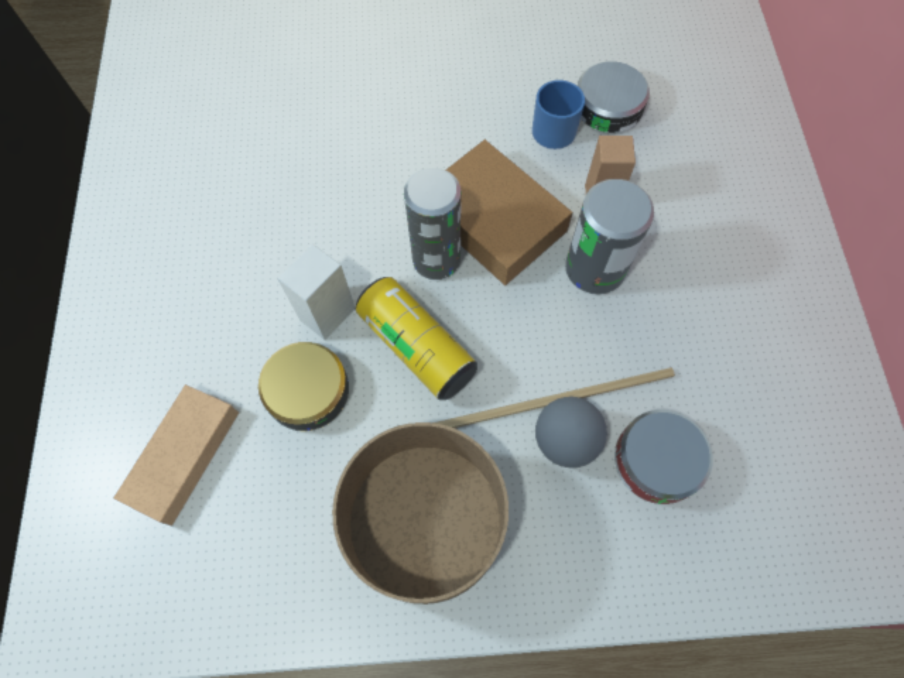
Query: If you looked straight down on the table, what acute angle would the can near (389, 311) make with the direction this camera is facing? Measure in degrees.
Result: approximately 41 deg
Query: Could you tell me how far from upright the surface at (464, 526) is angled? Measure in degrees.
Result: approximately 90 deg
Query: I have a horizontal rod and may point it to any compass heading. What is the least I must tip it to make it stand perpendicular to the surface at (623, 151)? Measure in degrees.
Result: approximately 90 deg
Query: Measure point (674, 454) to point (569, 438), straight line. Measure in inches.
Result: approximately 4.1 inches
